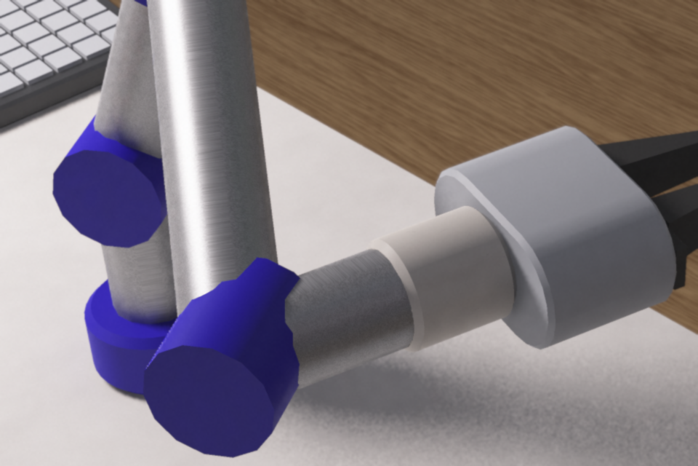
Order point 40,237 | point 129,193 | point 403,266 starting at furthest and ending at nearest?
point 40,237, point 129,193, point 403,266

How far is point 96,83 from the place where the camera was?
5.601 feet

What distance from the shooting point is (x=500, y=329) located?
4.852 ft

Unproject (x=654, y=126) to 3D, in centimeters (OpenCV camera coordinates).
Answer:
(33.0, -11.5, 325.6)

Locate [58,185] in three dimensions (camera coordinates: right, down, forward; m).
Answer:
(-0.136, -0.022, 1.412)

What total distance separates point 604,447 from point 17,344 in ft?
1.03

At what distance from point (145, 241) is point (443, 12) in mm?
2116

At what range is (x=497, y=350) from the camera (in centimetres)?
146.5

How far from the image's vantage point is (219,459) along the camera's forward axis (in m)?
1.42

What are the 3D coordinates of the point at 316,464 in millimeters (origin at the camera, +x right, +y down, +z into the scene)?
(-15, 109, 1409)

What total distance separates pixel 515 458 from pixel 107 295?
0.740 ft

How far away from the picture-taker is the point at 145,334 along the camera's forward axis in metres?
1.45

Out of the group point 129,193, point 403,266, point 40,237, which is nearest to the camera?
point 403,266

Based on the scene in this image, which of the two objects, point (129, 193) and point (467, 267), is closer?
point (467, 267)

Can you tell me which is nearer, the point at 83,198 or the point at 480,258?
the point at 480,258

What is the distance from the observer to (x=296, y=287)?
3.946ft

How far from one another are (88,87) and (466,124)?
5.317 feet

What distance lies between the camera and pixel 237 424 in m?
1.18

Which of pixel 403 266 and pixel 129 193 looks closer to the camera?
pixel 403 266

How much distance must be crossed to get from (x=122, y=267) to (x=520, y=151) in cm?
26.1

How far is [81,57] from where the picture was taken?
5.618ft

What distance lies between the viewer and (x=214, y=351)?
116.3 cm

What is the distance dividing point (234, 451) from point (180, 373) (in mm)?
40
